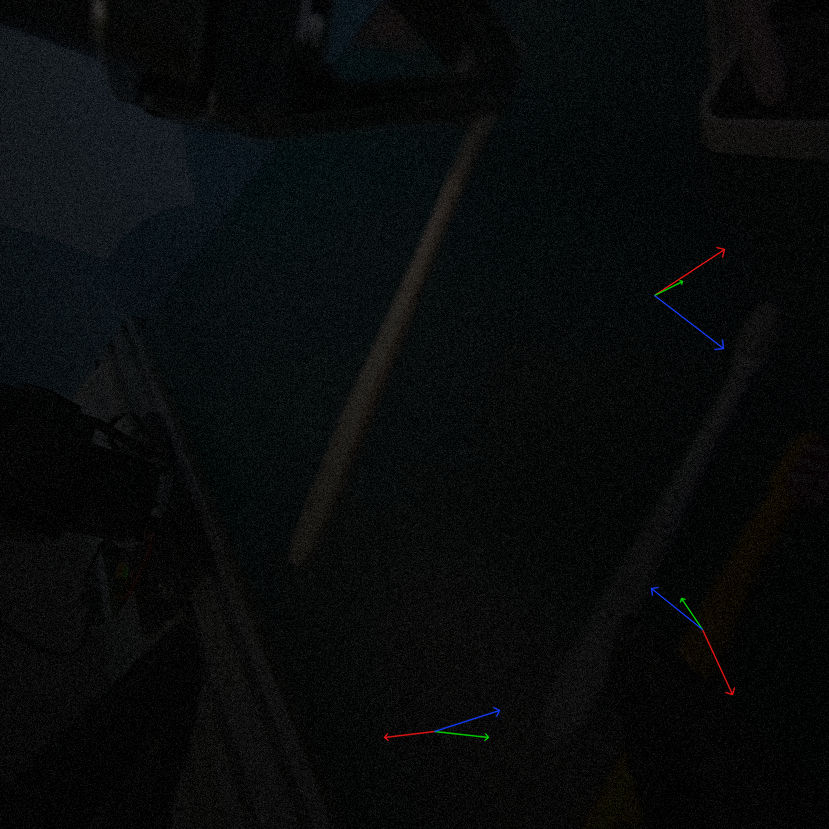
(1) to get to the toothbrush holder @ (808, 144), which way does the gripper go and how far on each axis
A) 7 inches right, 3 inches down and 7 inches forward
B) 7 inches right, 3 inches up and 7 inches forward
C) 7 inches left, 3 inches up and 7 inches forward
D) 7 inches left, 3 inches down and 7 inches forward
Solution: B)
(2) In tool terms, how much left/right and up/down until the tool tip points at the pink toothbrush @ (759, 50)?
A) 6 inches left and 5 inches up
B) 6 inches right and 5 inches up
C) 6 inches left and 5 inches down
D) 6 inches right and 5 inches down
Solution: B)
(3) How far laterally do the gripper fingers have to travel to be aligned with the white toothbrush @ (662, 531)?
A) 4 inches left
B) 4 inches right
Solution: B)
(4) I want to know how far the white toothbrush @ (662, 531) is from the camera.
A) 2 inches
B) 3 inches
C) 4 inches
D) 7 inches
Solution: D)
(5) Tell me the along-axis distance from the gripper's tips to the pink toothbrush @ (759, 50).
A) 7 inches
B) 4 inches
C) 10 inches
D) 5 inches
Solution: A)
